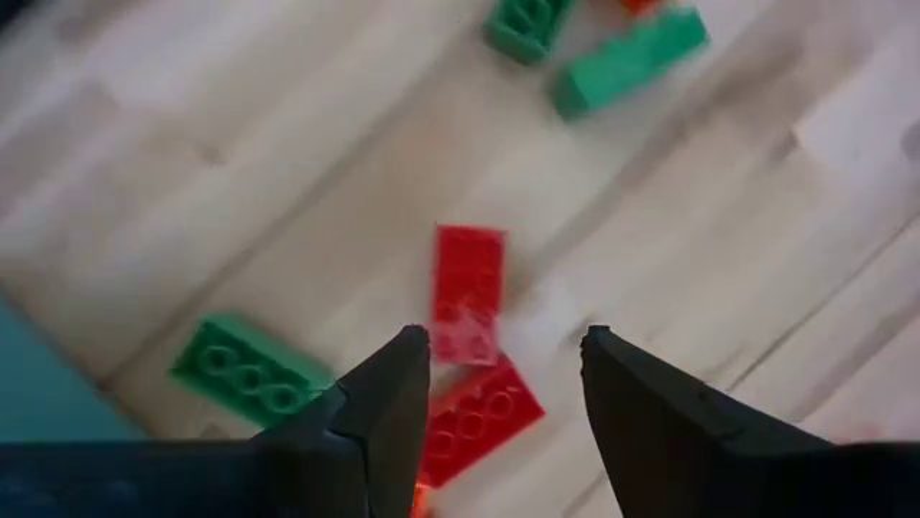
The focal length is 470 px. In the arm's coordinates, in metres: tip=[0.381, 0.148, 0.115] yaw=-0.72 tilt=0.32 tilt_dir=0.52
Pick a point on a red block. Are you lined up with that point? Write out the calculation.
Red block: at (470, 292)
Where the gripper would land: (462, 294)
Gap right in the picture ≈ 0.004 m
Gap up in the picture ≈ 0.001 m
Picture right, in the arm's axes = (cos(yaw), sin(yaw)) = (cos(-0.72), sin(-0.72)) = (0.752, -0.659)
Picture up, in the arm's axes = (-sin(yaw), cos(yaw)) = (0.659, 0.752)
Move = gap right * picture right + gap up * picture up = 0.004 * (0.752, -0.659) + 0.001 * (0.659, 0.752) = (0.004, -0.002) m
Target = tip + move = (0.381, 0.148) + (0.004, -0.002) = (0.385, 0.146) m
Length of the move = sqrt(0.004^2 + (-0.002)^2) = 0.004 m
Lined up (within 0.02 m)? 0.004 < 0.02, so yes
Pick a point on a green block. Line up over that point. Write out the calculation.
Green block: at (236, 366)
Where the gripper would land: (462, 294)
Gap right in the picture ≈ -0.100 m
Gap up in the picture ≈ -0.029 m
Picture right, in the arm's axes = (cos(yaw), sin(yaw)) = (cos(-0.72), sin(-0.72)) = (0.752, -0.659)
Picture up, in the arm's axes = (-sin(yaw), cos(yaw)) = (0.659, 0.752)
Move = gap right * picture right + gap up * picture up = -0.100 * (0.752, -0.659) + (-0.029) * (0.659, 0.752) = (-0.094, 0.044) m
Target = tip + move = (0.381, 0.148) + (-0.094, 0.044) = (0.287, 0.192) m
Length of the move = sqrt((-0.094)^2 + 0.044^2) = 0.104 m
Lined up already (within 0.02 m)? 0.104 >= 0.02, so no
